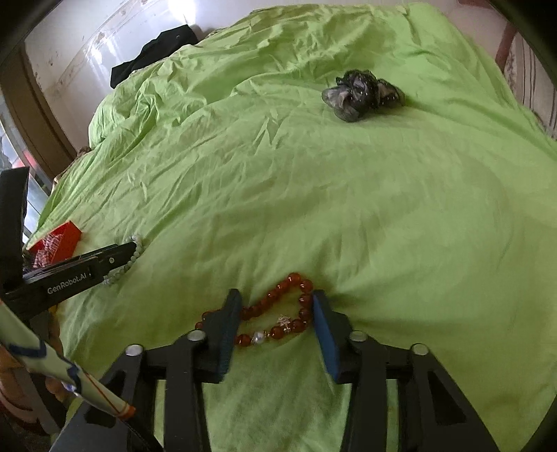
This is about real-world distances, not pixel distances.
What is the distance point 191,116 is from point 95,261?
30.5 cm

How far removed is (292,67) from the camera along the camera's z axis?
10.44 inches

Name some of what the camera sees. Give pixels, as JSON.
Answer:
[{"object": "red bead bracelet", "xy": [279, 315]}]

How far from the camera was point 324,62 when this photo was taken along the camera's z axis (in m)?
0.247

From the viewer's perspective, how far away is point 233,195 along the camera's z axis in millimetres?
172

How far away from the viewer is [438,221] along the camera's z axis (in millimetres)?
113

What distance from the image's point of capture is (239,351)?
105 millimetres

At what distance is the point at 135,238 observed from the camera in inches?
6.84

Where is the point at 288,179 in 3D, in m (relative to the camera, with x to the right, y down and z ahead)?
(0.011, -0.049, 0.170)

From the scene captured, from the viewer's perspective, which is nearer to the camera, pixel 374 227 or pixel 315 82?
pixel 374 227

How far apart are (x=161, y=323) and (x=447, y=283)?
17.8cm

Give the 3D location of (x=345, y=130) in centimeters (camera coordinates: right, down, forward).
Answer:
(7.6, -12.0, 20.2)

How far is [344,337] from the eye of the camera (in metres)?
0.077

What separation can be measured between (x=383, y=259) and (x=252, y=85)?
339mm

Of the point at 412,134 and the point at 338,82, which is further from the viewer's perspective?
the point at 338,82

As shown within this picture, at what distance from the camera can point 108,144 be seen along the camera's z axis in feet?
1.154

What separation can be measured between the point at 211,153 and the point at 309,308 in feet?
0.675

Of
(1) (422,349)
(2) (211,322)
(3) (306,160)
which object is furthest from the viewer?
(3) (306,160)
